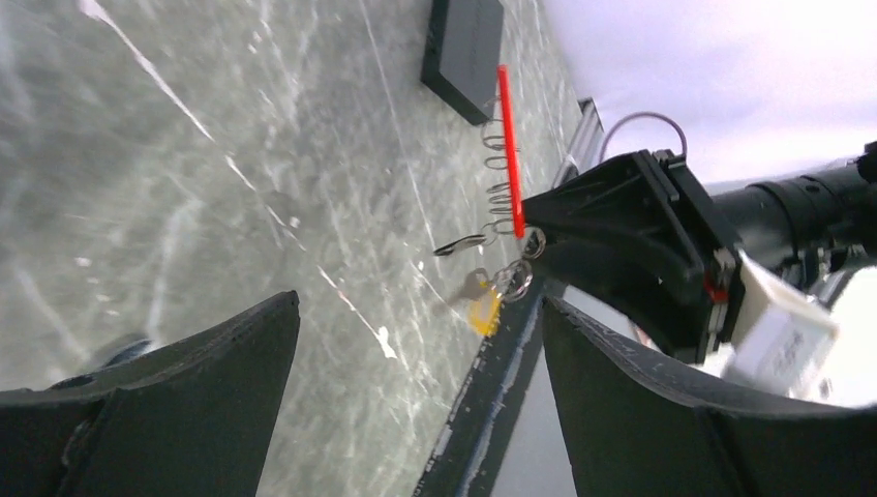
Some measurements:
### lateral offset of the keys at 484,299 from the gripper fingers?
right 0.058 metres

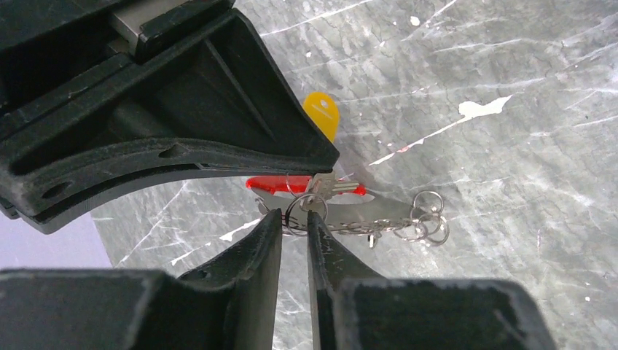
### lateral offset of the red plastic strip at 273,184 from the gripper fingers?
left 0.015 metres

